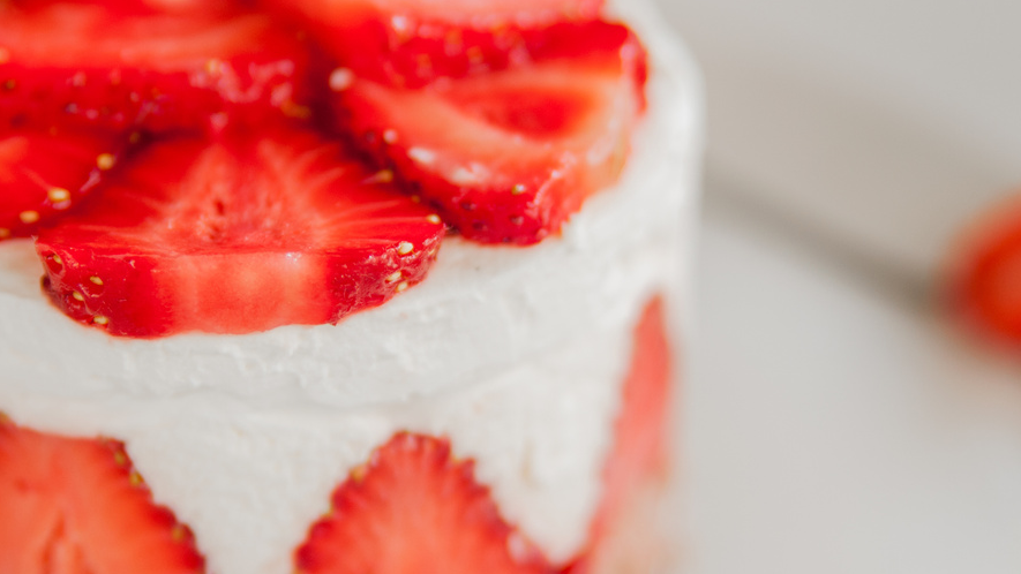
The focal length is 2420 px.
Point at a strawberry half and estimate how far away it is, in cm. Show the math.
Pixel: (237, 236)
Endpoints: (44, 257), (438, 219)
Span in the image = √((438 - 44)² + (257 - 219)²) = 396 px
True span ≈ 3.2 cm
Depth = focal length × true span / span in the image = 2420 × 3.2 / 396 = 19.6 cm
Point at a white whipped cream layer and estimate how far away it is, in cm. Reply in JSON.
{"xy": [284, 380], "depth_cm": 20.0}
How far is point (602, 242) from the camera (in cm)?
21.0
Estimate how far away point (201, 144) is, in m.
0.20
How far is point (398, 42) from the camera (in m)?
0.21
